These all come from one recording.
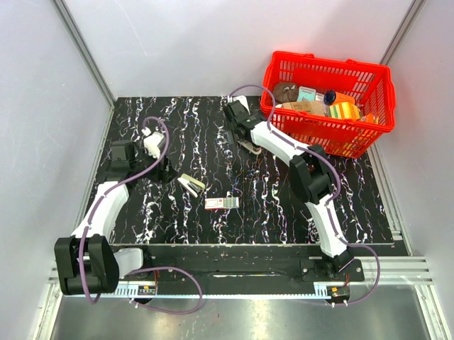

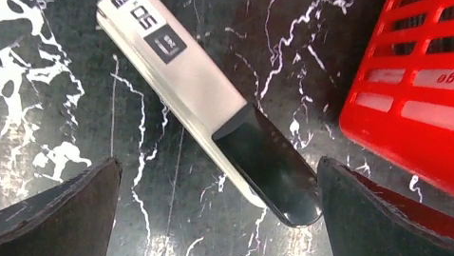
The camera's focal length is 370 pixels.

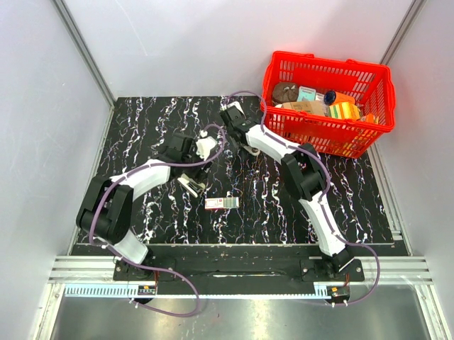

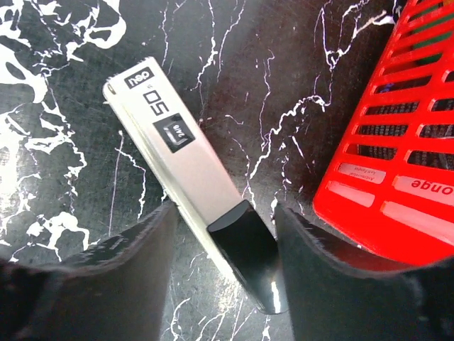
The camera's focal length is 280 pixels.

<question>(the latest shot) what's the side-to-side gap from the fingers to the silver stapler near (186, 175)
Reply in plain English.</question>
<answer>Approximately 18 millimeters left.</answer>
